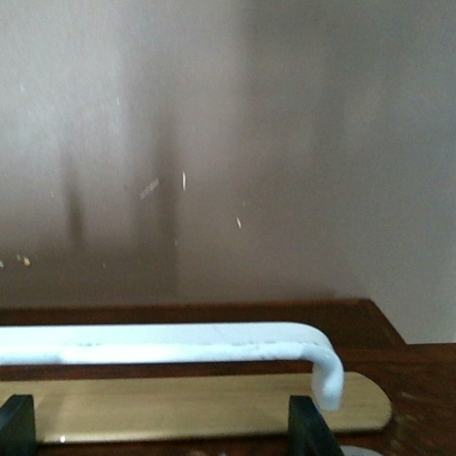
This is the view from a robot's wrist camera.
The left-right offset of the handle at (97,343) with respect to the end effector is 2.2 centimetres left.
For the jaws to point directly at the handle at (97,343), the camera frame direction is up.
